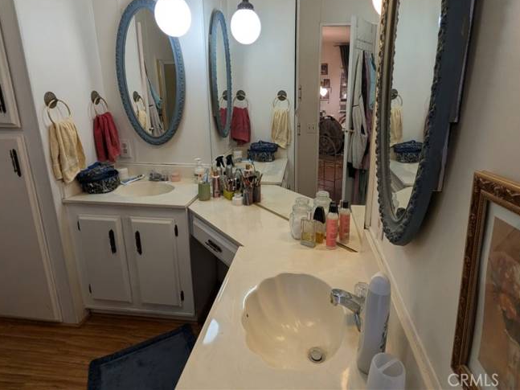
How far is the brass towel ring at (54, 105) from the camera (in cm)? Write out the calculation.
Edges: (47, 91), (54, 122)
Real size ≈ 18.1 cm
Size in the image = √((54 − 47)² + (122 − 91)²) = 32 px
Focal length ≈ 320 px
Depth = focal length × real size ÷ size in the image = 320 × 18.1 ÷ 32 = 181.0 cm
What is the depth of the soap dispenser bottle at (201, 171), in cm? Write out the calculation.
Edges: (198, 157), (198, 182)
Real size ≈ 16.4 cm
Size in the image = 182 − 157 = 25 px
Depth = focal length × real size ÷ size in the image = 320 × 16.4 ÷ 25 = 209.9 cm
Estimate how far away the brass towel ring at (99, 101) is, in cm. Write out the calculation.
Edges: (95, 90), (102, 114)
Real size ≈ 16.8 cm
Size in the image = √((102 − 95)² + (114 − 90)²) = 25 px
Depth = focal length × real size ÷ size in the image = 320 × 16.8 ÷ 25 = 215.0 cm
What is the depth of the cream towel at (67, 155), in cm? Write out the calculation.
Edges: (61, 119), (71, 182)
Real size ≈ 37.7 cm
Size in the image = √((71 − 61)² + (182 − 119)²) = 64 px
Depth = focal length × real size ÷ size in the image = 320 × 37.7 ÷ 64 = 188.5 cm
